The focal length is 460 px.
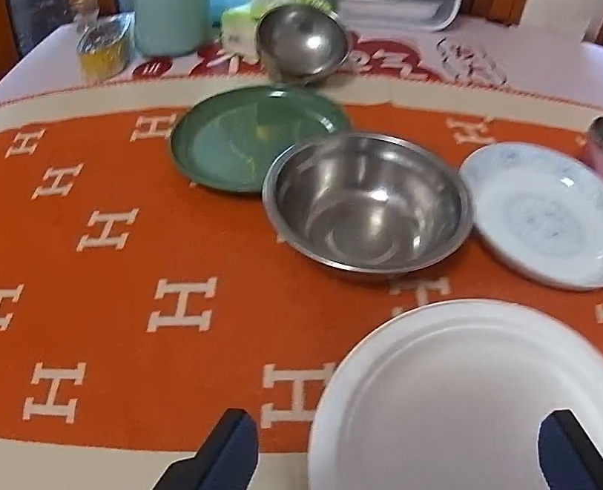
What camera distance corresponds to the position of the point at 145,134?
0.463 m

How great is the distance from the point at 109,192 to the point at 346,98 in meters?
0.276

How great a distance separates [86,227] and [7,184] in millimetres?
151

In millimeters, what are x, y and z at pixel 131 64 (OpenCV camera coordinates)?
(-250, -258, 587)

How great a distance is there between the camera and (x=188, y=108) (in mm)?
495

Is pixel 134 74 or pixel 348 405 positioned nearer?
pixel 348 405

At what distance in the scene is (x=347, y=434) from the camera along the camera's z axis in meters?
0.238

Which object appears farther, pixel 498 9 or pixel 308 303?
pixel 498 9

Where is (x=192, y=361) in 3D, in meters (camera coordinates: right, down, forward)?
(-0.074, 0.074, 0.290)

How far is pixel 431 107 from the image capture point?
0.502 metres

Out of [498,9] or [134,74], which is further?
[498,9]

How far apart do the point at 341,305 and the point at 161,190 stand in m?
0.201

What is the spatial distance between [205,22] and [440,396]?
574mm

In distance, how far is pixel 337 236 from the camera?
0.361 meters

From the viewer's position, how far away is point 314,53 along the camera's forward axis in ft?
1.658

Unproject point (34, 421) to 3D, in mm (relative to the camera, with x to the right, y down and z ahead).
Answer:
(-189, 110, 257)

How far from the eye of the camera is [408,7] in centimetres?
64.1

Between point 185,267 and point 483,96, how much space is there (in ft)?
1.387

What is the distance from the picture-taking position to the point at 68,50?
64.8 cm

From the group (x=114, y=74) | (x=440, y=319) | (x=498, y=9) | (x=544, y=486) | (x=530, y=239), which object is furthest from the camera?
(x=498, y=9)

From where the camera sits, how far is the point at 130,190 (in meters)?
0.402

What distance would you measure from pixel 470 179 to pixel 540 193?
0.081 metres

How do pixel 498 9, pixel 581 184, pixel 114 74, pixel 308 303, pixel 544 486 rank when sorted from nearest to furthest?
pixel 544 486 < pixel 308 303 < pixel 581 184 < pixel 114 74 < pixel 498 9
